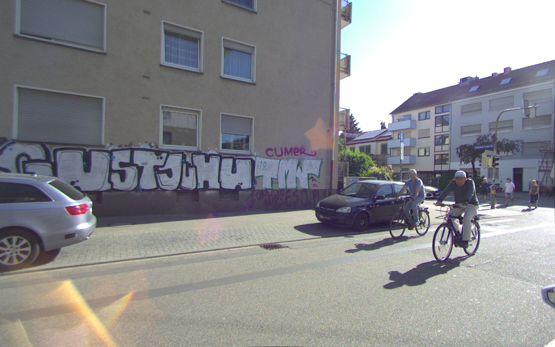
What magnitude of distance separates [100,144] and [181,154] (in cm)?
244

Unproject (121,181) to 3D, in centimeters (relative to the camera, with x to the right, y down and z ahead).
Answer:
(-505, 18, 909)

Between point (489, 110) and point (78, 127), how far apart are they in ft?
144

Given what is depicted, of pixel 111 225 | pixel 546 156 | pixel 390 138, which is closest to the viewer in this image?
pixel 111 225

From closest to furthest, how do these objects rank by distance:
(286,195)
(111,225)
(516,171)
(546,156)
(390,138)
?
(111,225), (286,195), (546,156), (516,171), (390,138)

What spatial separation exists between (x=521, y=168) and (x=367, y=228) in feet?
119

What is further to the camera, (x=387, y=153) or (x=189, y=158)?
(x=387, y=153)

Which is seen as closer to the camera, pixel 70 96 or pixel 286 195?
pixel 70 96

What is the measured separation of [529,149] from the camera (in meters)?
33.2

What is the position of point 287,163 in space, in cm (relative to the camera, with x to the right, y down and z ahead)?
(33, -48, 1230)

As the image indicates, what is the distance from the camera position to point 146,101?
938cm

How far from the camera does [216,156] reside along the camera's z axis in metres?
10.6

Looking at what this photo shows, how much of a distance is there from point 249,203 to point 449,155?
3920cm

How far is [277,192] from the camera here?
1205 cm

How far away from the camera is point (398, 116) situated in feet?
151

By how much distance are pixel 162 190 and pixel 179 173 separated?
0.78 metres

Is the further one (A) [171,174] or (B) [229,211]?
(B) [229,211]

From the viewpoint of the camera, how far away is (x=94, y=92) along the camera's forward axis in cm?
868

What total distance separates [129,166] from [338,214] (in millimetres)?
6750

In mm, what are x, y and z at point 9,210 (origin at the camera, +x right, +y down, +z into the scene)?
(-4249, 536, 4481)

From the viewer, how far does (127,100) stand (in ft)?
30.0

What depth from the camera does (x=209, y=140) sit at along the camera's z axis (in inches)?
413

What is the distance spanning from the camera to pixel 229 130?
10971 mm
